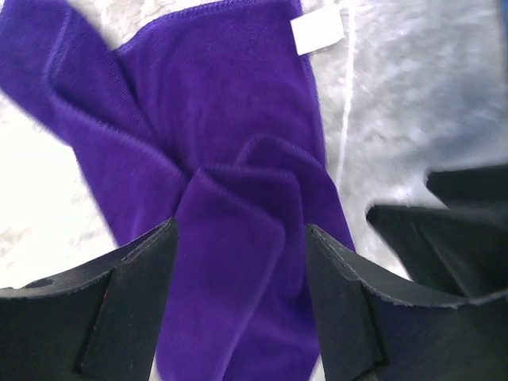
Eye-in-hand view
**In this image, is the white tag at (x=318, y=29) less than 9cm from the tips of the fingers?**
Nope

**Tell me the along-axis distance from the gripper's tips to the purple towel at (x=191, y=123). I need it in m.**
The purple towel at (x=191, y=123): 0.097m.

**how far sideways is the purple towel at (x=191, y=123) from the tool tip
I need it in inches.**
Maybe 1.5in to the left.

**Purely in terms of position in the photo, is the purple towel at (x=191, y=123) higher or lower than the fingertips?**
The purple towel at (x=191, y=123) is higher in the photo.

